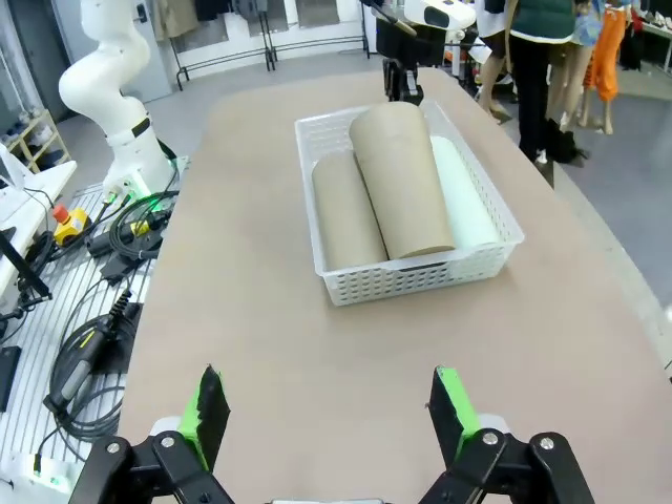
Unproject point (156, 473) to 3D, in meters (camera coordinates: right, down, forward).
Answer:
(-0.054, 0.061, 0.092)

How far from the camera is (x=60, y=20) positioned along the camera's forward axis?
2.323 meters

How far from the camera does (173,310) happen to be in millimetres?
433

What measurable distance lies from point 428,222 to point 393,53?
9.29 inches

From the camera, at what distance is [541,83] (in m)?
1.594

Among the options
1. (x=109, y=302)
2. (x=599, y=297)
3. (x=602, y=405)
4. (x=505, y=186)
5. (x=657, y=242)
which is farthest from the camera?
(x=657, y=242)

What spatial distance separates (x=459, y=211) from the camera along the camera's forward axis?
15.28 inches

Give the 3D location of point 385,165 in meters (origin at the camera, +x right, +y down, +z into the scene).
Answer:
(0.046, -0.099, 0.360)

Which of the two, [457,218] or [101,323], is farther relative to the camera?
[101,323]

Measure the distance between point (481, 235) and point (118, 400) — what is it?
0.568 m

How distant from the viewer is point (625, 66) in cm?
313.5

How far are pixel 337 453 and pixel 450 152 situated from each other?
0.350 meters

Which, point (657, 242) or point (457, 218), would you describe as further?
point (657, 242)

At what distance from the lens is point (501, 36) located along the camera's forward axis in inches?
65.28

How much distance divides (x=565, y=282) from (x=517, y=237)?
109mm

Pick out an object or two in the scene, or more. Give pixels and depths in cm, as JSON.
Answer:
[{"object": "tan cups", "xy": [395, 179], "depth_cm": 35.5}, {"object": "pale mint cup", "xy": [464, 208], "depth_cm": 38.8}]

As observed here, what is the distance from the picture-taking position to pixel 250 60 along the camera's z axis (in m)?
3.469

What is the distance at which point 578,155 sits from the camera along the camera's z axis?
2.012 m
